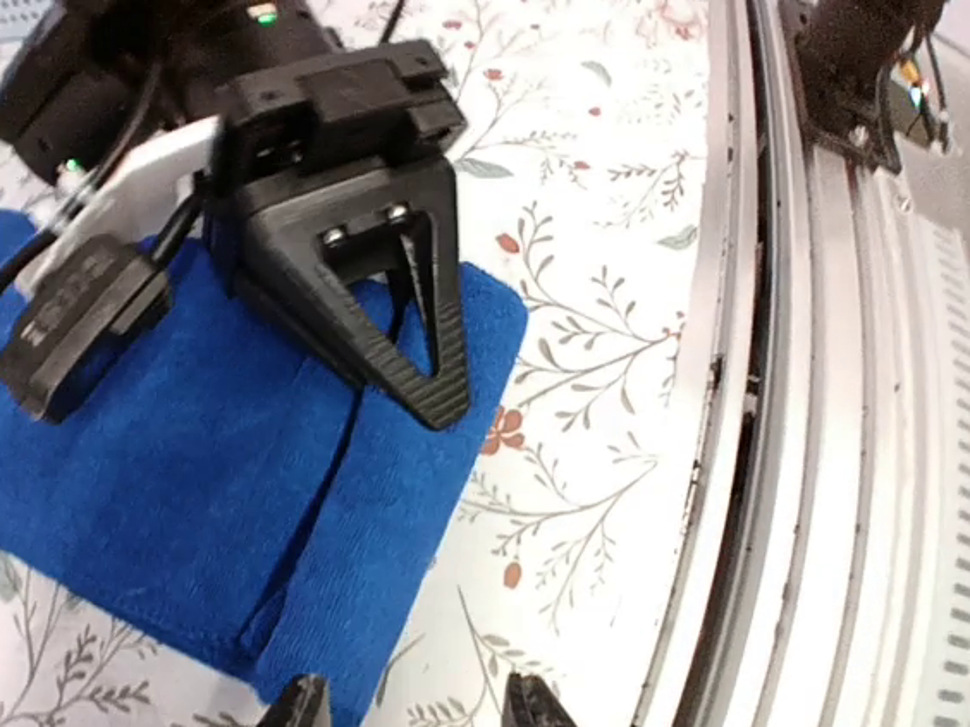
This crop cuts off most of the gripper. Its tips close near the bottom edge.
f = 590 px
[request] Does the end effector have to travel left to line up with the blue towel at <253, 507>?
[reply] yes
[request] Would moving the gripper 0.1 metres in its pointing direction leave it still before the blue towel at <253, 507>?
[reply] no
